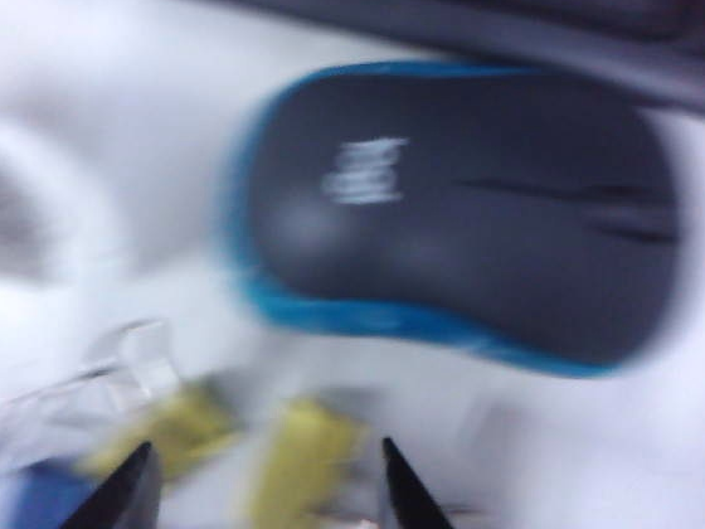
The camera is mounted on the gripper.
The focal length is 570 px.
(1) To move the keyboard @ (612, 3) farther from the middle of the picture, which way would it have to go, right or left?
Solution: Right.
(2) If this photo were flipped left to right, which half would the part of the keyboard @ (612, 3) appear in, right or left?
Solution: Left.
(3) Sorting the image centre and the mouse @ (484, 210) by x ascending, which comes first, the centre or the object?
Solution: The centre.
